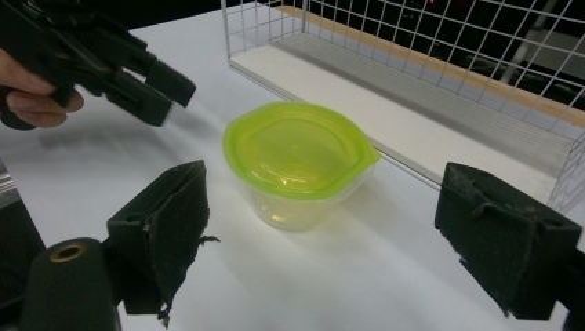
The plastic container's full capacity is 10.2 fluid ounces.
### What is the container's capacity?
10.2 fluid ounces

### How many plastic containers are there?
Just one

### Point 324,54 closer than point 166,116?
No.

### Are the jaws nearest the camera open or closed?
Open

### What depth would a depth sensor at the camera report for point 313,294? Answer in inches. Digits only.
7.9

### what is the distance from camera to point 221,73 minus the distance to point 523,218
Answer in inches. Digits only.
13.7

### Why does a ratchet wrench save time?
It turns the fastener one way and swings back freely, so you needn't lift it off and reposition it.

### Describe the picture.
A clear plastic container with a lime-green lid sits on a white surface between open black gripper jaws, with a white wire grid behind it and a hand near another black gripper at the left.

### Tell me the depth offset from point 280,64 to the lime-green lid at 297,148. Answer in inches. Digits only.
-7.5

